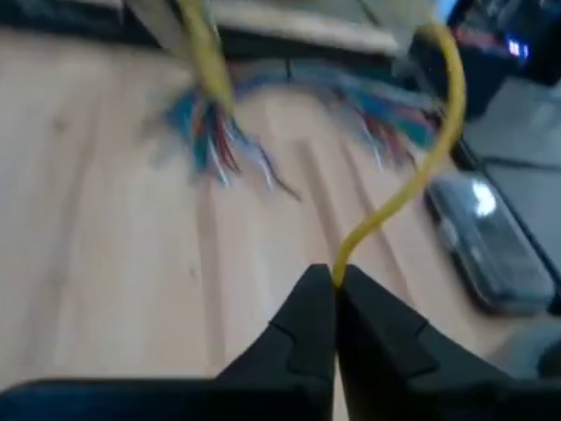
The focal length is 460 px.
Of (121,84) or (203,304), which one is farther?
(121,84)

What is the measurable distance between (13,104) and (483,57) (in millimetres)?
1976

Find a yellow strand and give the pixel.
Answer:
[412,186]

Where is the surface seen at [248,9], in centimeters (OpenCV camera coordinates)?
(-4.4, -28.2, 64.4)

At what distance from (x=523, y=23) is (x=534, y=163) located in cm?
114.3

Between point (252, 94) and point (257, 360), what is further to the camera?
point (252, 94)

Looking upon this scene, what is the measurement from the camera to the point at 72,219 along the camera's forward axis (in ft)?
1.128

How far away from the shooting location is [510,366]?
30.0 centimetres

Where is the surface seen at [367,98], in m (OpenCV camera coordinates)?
(0.106, -0.136, 0.555)

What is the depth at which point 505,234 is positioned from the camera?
415 millimetres

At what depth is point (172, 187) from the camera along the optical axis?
0.391 metres

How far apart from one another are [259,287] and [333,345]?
11.13 inches

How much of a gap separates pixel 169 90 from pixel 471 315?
14.31 inches

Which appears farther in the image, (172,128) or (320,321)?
(172,128)

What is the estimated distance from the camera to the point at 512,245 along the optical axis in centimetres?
40.8

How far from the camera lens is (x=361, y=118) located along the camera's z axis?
0.540 m

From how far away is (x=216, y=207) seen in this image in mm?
389

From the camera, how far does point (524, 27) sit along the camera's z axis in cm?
273.9
